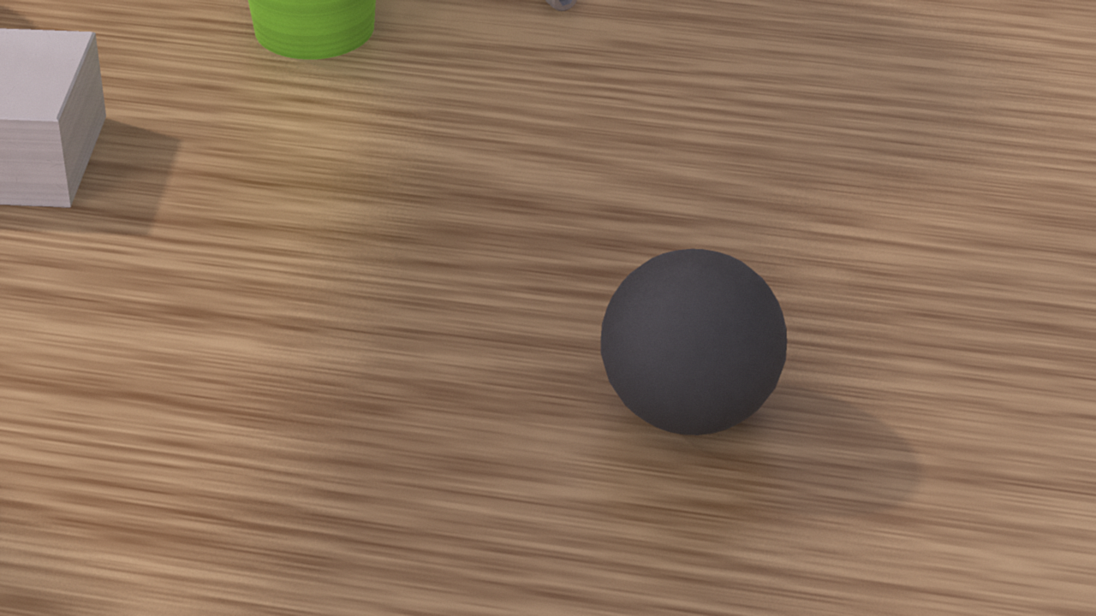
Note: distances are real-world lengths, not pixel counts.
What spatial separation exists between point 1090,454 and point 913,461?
5.4 centimetres

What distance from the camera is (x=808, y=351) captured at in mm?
831

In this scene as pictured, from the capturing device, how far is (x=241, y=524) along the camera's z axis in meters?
0.77

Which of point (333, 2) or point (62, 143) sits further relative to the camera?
point (333, 2)

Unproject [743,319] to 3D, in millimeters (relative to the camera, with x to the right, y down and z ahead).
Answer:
(58, 3, 765)

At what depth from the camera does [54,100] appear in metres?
0.88

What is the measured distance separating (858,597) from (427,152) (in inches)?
10.42

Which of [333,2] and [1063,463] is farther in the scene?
[333,2]

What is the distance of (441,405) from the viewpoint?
0.81m

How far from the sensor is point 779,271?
86.5 centimetres

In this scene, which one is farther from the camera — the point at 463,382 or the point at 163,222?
the point at 163,222

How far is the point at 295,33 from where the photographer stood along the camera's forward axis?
3.171ft

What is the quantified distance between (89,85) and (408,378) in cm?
18.2

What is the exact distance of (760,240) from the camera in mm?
879

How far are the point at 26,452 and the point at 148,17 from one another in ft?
0.85

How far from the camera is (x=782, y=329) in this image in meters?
0.78

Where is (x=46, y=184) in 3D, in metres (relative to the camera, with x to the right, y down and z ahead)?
(-0.172, -0.043, 0.891)
